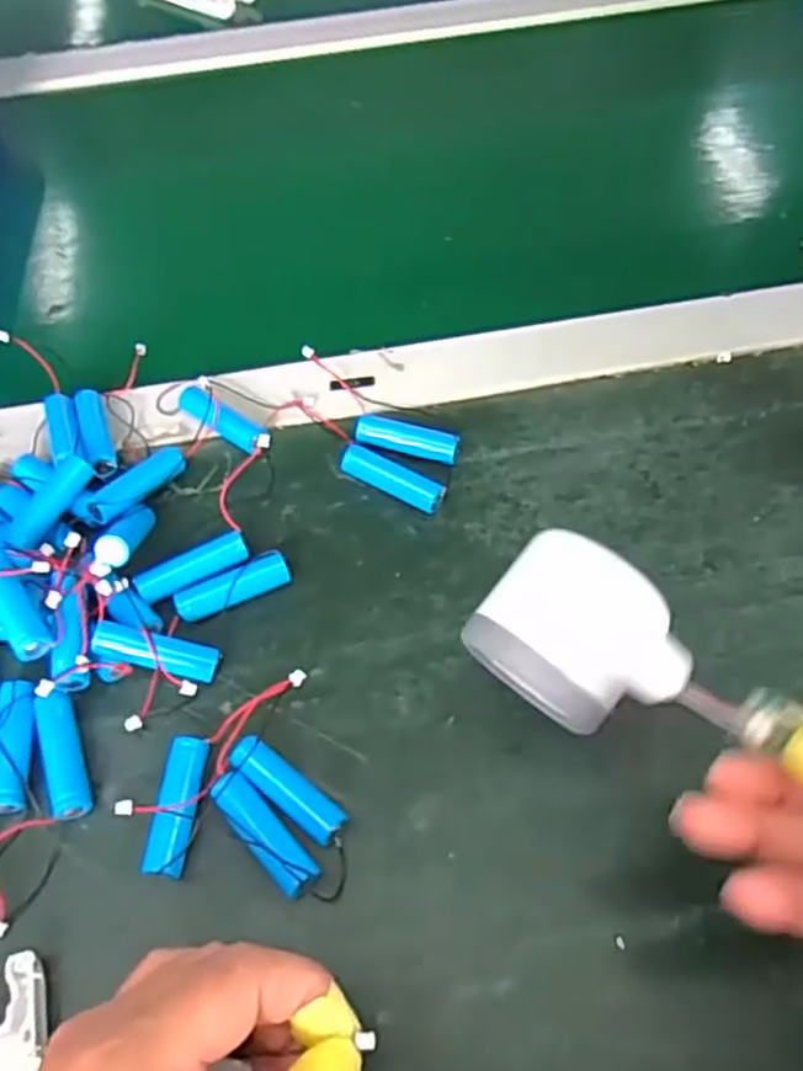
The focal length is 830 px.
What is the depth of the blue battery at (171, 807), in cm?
31.9
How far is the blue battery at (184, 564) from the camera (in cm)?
37.1
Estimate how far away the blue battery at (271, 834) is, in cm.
30.9
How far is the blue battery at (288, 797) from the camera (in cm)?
31.8
